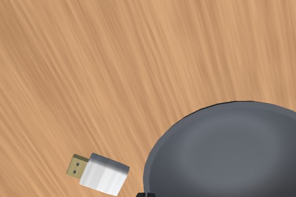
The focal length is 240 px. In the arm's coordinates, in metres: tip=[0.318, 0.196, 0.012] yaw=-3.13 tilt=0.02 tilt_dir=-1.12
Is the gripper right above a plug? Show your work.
Plug: pixel (99, 173)
Where the gripper would land: (147, 192)
Gap right in the image: about -0.029 m
Gap up in the image: about -0.004 m
Image right, in the arm's axes = (cos(yaw), sin(yaw)) = (cos(-3.13), sin(-3.13)) = (-1.000, -0.012)
Image up, in the arm's axes = (-sin(yaw), cos(yaw)) = (0.012, -1.000)
Move = gap right * image right + gap up * image up = -0.029 * (-1.000, -0.012) + (-0.004) * (0.012, -1.000) = (0.029, 0.004) m
Target = tip + move = (0.318, 0.196) + (0.029, 0.004) = (0.347, 0.200) m
Length of the move = sqrt(0.029^2 + 0.004^2) = 0.029 m
Lined up (within 0.02 m)? 0.029 >= 0.02, so no
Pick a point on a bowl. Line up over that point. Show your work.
Bowl: pixel (241, 157)
Where the gripper would land: (147, 192)
Gap right in the image: about 0.051 m
Gap up in the image: about 0.009 m
Image right, in the arm's axes = (cos(yaw), sin(yaw)) = (cos(-3.13), sin(-3.13)) = (-1.000, -0.012)
Image up, in the arm's axes = (-sin(yaw), cos(yaw)) = (0.012, -1.000)
Move = gap right * image right + gap up * image up = 0.051 * (-1.000, -0.012) + 0.009 * (0.012, -1.000) = (-0.051, -0.010) m
Target = tip + move = (0.318, 0.196) + (-0.051, -0.010) = (0.267, 0.186) m
Length of the move = sqrt((-0.051)^2 + (-0.010)^2) = 0.052 m
Already lined up (within 0.02 m)? 0.052 >= 0.02, so no
